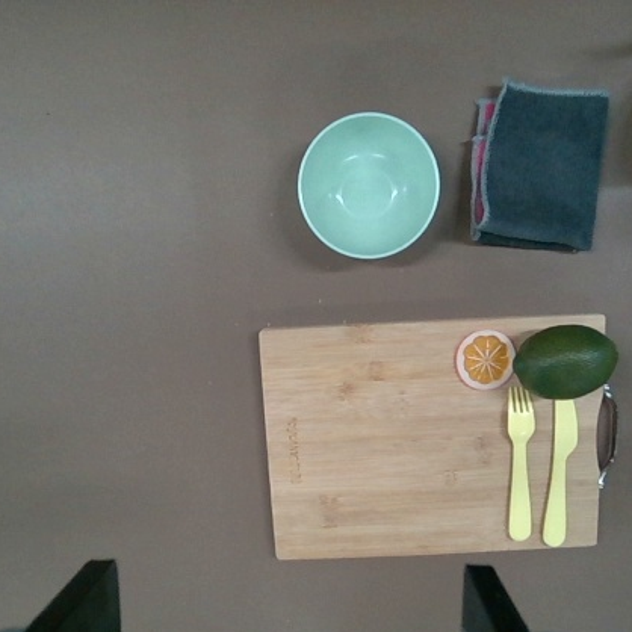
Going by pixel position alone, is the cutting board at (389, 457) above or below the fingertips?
In the camera image, the cutting board at (389, 457) is above the fingertips.
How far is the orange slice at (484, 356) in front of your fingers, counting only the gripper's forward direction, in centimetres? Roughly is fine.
39 centimetres ahead.
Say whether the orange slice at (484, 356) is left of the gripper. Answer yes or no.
No
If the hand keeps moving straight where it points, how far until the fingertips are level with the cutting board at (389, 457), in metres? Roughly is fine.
Looks like 0.41 metres.
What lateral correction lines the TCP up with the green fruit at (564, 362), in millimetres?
Approximately 210 millimetres to the right.
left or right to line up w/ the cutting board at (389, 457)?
Pretty sure it's right.
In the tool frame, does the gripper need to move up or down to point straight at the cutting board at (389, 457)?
It's down.
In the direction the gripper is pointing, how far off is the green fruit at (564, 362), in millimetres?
337 millimetres more.
